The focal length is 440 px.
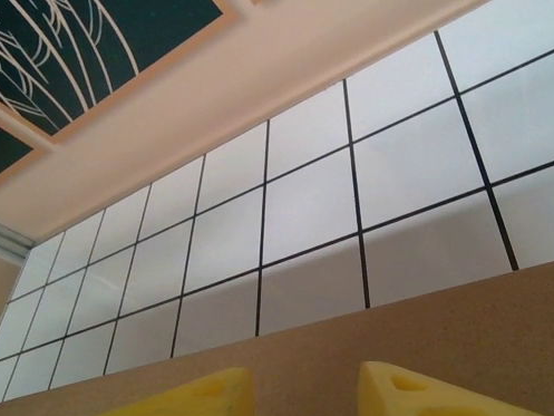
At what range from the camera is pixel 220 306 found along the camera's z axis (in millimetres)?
400

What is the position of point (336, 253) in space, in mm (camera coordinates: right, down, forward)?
(47, 37, 350)

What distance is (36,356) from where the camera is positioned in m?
0.555

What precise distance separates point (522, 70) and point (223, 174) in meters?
0.316

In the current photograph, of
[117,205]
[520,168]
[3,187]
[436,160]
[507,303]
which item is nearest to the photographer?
[507,303]

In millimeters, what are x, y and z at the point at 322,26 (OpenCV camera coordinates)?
(48, -187, 460)

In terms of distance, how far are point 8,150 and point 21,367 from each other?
29.6 cm

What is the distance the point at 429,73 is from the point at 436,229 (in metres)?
0.165

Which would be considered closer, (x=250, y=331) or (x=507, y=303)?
(x=507, y=303)

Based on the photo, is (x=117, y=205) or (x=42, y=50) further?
(x=117, y=205)

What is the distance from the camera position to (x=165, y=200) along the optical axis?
564 mm

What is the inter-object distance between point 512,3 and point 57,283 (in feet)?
2.089

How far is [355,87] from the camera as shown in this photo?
0.451 meters

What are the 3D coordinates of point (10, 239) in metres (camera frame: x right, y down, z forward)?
(-0.464, 0.055, 0.782)

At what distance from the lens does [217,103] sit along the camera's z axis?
545 mm

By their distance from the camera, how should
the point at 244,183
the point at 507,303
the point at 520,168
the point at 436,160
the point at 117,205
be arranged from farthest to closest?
1. the point at 117,205
2. the point at 244,183
3. the point at 436,160
4. the point at 520,168
5. the point at 507,303

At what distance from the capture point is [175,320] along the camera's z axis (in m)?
0.427

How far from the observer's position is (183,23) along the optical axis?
1.542 ft

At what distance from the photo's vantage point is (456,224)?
29.9 centimetres

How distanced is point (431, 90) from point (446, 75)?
0.73 inches

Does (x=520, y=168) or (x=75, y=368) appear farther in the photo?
(x=75, y=368)

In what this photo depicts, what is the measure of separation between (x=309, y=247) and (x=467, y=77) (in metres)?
0.194

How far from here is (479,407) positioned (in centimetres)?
6.8
